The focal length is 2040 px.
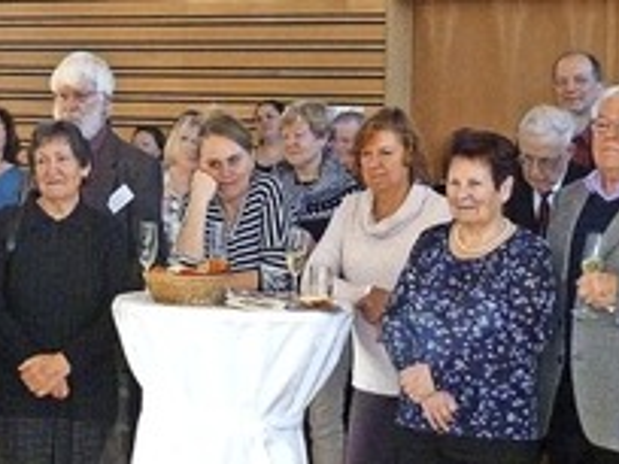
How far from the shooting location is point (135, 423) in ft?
18.7

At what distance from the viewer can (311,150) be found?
23.0 feet

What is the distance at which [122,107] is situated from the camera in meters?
10.7

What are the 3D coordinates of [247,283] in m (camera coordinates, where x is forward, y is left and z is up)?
(5.62, 0.17, -0.14)

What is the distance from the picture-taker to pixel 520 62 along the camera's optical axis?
9938 millimetres

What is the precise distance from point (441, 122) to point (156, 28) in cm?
159

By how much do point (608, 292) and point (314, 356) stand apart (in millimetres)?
750

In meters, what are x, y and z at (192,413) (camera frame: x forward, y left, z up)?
(5.14, 0.29, -0.46)

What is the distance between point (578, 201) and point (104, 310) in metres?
1.22

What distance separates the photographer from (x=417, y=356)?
483 cm

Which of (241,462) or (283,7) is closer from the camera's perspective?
(241,462)

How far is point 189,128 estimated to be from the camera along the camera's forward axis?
22.4ft

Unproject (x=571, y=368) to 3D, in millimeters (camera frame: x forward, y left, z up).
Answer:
(4932, -622, -325)

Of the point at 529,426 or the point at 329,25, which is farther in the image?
the point at 329,25

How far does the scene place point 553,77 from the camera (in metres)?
9.41

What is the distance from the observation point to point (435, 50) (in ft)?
33.3

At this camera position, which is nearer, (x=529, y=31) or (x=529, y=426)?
(x=529, y=426)

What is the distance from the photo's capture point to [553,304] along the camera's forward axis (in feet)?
15.9

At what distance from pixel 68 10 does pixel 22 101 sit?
0.56m

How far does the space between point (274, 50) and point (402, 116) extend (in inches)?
195

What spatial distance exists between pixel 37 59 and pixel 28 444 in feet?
19.5
